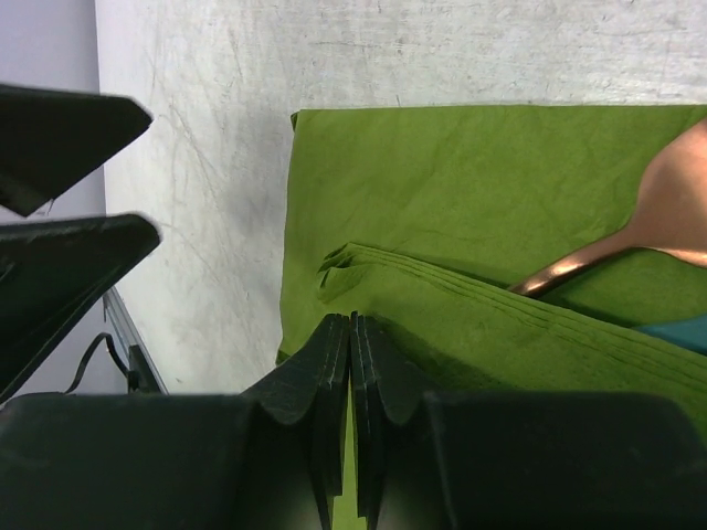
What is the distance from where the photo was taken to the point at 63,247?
0.12 metres

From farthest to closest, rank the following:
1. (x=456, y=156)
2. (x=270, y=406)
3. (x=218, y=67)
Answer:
1. (x=218, y=67)
2. (x=456, y=156)
3. (x=270, y=406)

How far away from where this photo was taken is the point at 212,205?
0.911 ft

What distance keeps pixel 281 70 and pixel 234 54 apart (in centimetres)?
5.3

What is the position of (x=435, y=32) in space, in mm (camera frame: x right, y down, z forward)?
(25, -67, 125)

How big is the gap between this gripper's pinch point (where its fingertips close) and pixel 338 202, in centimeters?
4.4

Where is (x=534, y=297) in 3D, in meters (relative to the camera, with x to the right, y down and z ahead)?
(0.043, 0.008, 0.103)

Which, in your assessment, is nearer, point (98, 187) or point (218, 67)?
point (218, 67)

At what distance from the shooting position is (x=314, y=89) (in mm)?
176

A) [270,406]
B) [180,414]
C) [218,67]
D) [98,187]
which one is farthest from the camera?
[98,187]

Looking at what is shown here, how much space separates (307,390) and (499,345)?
53 mm

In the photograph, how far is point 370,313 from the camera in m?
0.15

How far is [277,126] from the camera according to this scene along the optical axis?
0.20 metres

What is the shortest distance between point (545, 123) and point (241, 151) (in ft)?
0.57

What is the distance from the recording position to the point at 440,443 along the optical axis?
0.04 meters

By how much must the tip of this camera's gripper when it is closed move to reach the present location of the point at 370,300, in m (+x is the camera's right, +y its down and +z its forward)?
(0.010, -0.006, 0.001)

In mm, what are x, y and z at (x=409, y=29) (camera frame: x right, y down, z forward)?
(18, -72, 133)

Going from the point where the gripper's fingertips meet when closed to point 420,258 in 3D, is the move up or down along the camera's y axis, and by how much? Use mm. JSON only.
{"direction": "up", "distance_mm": 20}

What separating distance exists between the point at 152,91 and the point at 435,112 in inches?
12.33

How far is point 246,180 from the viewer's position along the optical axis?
0.768 feet

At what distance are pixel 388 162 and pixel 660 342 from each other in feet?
0.30

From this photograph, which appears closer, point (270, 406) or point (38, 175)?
point (270, 406)

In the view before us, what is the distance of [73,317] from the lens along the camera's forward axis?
13.5 centimetres

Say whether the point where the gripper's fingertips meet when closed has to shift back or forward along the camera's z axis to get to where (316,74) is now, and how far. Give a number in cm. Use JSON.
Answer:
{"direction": "forward", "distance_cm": 2.5}

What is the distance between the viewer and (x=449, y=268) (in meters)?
0.12
